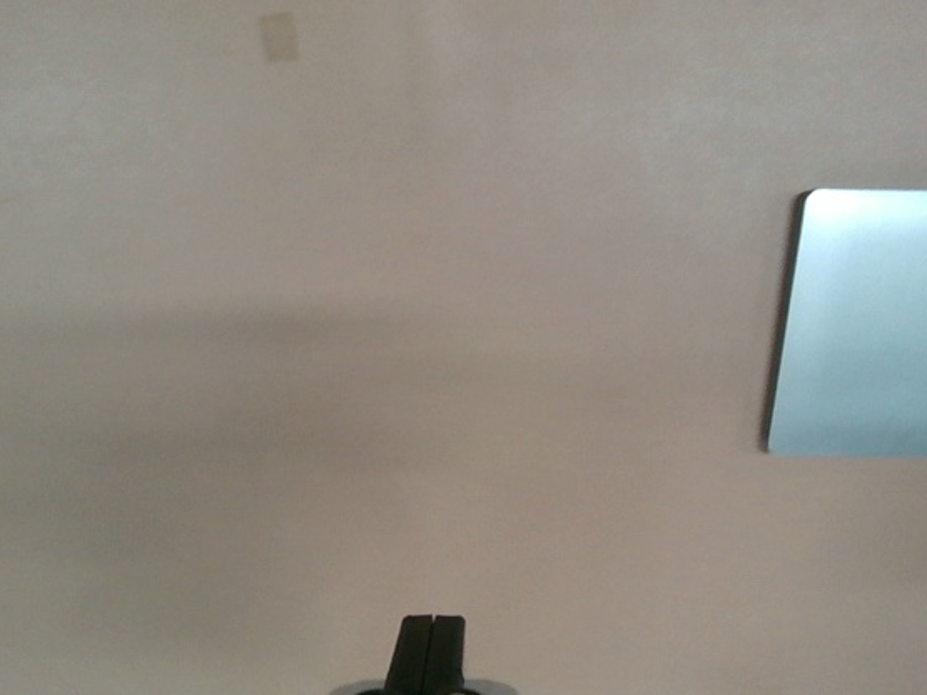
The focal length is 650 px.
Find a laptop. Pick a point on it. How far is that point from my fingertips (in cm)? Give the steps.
Where the fingertips would meet: pixel (433, 653), depth ≈ 16.4 cm
Laptop: pixel (891, 366), depth ≈ 51.2 cm
Ahead = object depth - fingertip depth = 51.2 - 16.4 = 34.8 cm
Right of the fingertips ≈ 34.3 cm
Down from the fingertips ≈ -9.5 cm
Total distance = √(ahead² + right² + down²) = √(34.8² + 34.3² + (-9.5)²) = 49.8 cm
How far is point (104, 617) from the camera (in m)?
0.597
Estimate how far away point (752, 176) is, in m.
0.473
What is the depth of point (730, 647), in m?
0.602
